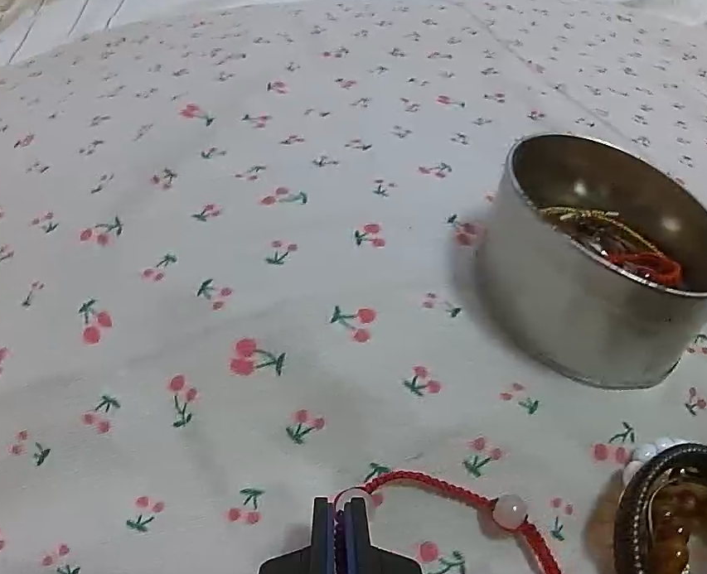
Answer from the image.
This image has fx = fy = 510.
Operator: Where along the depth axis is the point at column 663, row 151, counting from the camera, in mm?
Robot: The depth is 283 mm.
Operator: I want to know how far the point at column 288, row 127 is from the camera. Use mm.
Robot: Its depth is about 263 mm.
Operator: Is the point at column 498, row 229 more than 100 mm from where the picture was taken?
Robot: yes
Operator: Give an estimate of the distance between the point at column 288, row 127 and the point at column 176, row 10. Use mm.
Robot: Looks like 287 mm.
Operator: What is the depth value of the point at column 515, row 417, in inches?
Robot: Roughly 6.0 in.
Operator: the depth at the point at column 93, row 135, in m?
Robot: I'd estimate 0.246 m.
